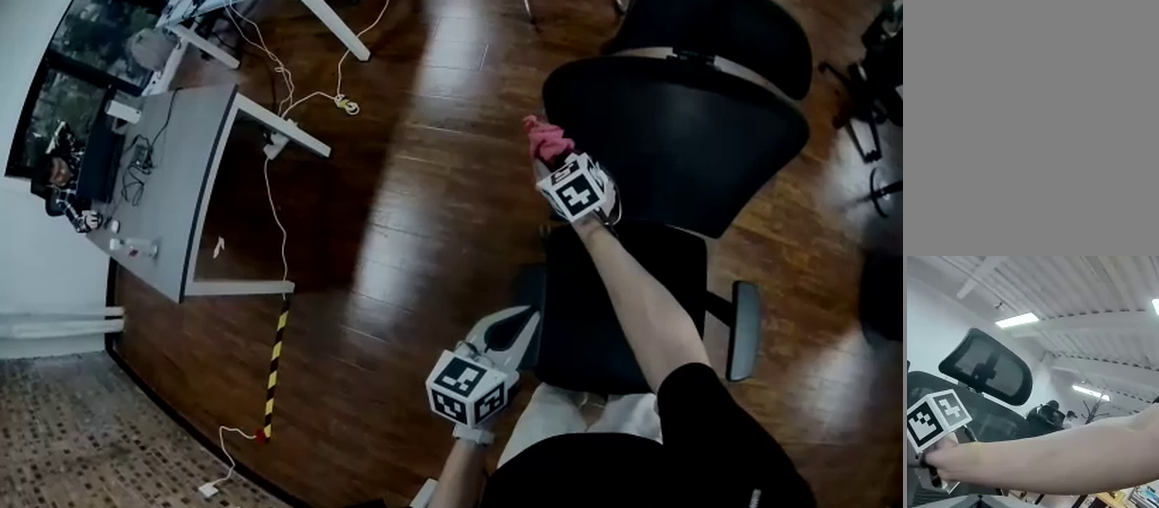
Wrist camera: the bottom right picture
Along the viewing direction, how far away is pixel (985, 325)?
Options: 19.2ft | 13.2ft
13.2ft
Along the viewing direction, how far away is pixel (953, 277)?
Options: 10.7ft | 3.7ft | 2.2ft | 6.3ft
10.7ft
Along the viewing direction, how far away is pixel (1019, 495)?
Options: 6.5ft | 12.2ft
6.5ft
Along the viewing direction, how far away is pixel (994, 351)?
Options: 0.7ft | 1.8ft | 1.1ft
1.8ft
